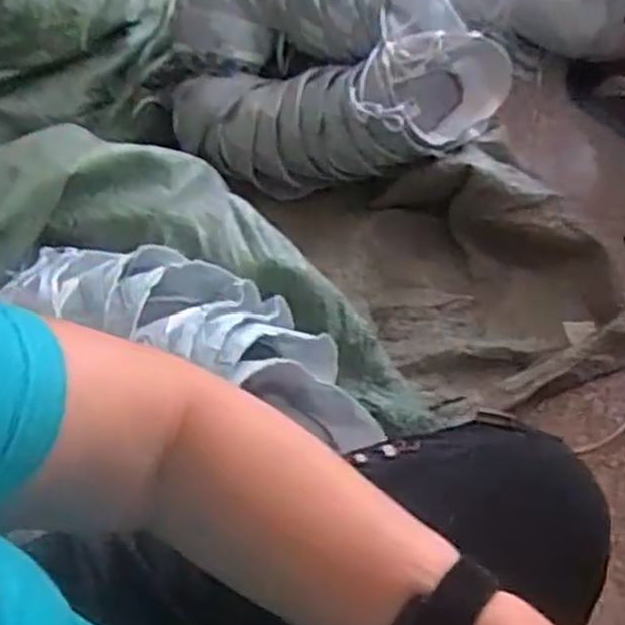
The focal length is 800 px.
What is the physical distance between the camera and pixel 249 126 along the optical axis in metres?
1.21

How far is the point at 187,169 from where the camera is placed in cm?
101.4

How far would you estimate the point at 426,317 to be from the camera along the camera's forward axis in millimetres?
1113

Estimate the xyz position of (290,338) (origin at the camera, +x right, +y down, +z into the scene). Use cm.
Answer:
(-2.3, 2.8, 89.1)

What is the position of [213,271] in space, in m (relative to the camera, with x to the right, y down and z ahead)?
(-0.107, -0.044, 0.881)

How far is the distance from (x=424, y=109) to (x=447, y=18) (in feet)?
0.50

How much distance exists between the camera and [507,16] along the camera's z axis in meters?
1.52

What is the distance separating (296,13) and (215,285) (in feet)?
1.77

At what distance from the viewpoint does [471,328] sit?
1098 mm

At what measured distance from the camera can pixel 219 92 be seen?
3.904 feet

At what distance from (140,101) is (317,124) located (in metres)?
0.28

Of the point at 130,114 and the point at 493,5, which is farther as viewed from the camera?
the point at 493,5

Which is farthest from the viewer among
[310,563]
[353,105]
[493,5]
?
[493,5]

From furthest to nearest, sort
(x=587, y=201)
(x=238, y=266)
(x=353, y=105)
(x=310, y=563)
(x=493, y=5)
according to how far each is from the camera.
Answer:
(x=493, y=5)
(x=587, y=201)
(x=353, y=105)
(x=238, y=266)
(x=310, y=563)

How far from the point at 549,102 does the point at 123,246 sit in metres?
0.90

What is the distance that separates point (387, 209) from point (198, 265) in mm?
425

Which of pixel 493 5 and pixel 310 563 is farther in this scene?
pixel 493 5

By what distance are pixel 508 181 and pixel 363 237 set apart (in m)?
0.23

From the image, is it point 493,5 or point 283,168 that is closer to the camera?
point 283,168

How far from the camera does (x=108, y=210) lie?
3.180 feet

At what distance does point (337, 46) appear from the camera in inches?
47.09

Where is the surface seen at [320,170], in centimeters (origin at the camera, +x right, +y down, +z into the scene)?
(1.2, -21.7, 122.7)

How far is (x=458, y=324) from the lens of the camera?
1.11 metres
